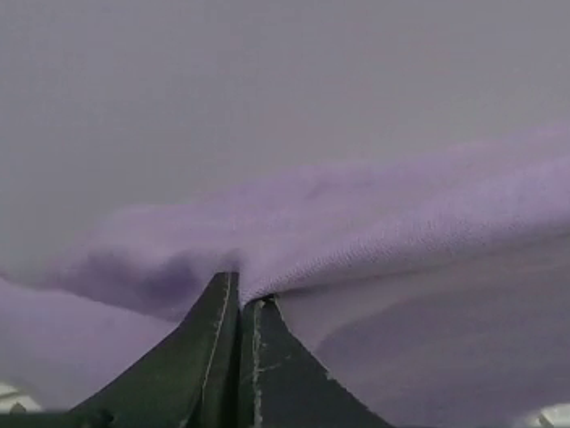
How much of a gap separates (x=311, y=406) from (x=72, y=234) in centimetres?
39.9

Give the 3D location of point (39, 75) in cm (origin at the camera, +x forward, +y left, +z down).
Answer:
(33.9, 13.4, -7.6)

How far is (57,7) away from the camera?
0.313 meters

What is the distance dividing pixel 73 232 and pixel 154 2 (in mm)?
186

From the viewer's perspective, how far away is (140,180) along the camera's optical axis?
43.3cm

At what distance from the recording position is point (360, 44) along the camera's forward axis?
419mm

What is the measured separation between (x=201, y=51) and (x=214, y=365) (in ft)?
1.001

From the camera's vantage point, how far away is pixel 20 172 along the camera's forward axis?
0.384 m

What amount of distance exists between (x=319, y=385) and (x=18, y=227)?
15.00 inches

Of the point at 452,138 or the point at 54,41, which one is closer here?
the point at 54,41

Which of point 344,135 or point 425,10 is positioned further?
point 344,135

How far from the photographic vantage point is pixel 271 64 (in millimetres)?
400

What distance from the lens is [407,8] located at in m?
0.412

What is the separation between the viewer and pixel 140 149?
411 mm

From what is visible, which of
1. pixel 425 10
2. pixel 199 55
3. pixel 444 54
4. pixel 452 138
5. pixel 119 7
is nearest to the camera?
pixel 119 7

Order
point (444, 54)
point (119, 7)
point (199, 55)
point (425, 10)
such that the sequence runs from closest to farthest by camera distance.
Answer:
point (119, 7) → point (199, 55) → point (425, 10) → point (444, 54)

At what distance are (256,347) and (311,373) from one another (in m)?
0.012

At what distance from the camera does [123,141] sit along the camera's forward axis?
0.400m

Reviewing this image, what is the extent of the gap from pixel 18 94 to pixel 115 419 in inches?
12.31

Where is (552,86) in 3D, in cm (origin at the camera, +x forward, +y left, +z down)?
(55.7, -23.9, -11.3)

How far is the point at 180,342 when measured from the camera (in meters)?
0.100

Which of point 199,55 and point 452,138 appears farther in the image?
point 452,138

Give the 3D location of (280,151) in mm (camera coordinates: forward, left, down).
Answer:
(470, 3, -47)
